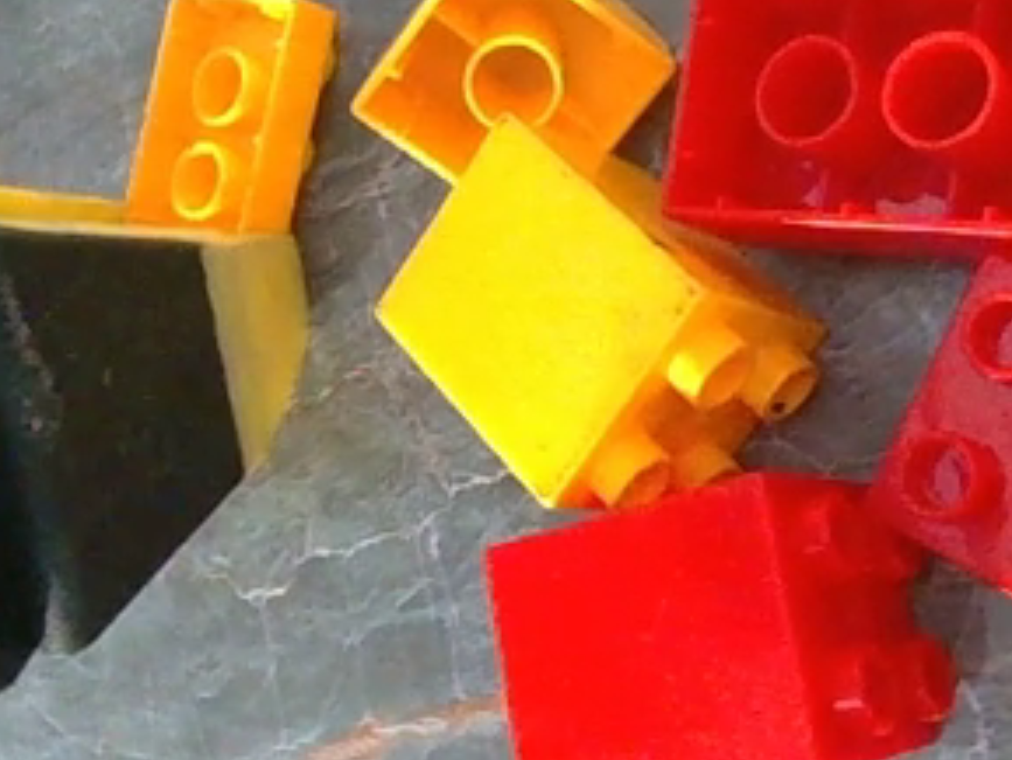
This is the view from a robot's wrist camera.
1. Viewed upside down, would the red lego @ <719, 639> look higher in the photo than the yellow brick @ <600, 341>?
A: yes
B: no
A
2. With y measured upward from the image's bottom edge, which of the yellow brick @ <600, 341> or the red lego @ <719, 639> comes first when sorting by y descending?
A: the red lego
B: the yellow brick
B
